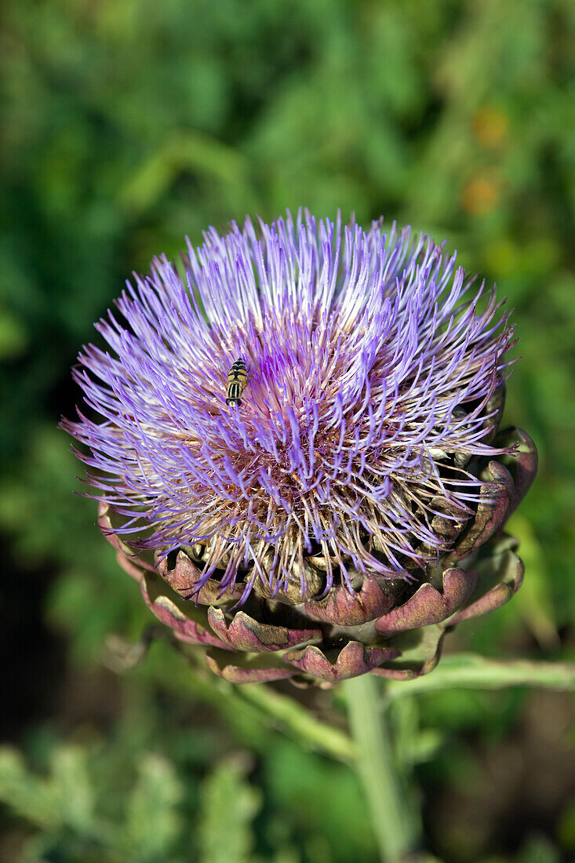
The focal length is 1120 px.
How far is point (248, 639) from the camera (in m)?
0.30
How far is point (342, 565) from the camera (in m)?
0.30
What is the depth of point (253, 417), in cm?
32.6
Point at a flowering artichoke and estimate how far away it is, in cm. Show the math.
Location: (308, 450)
Opposite edges: (232, 226), (391, 675)
Apparent size = √((391 - 232)² + (675 - 226)²) = 476 px
Real size ≈ 13.5 cm
Depth = focal length × real size / apparent size = 1120 × 13.5 / 476 = 31.8 cm
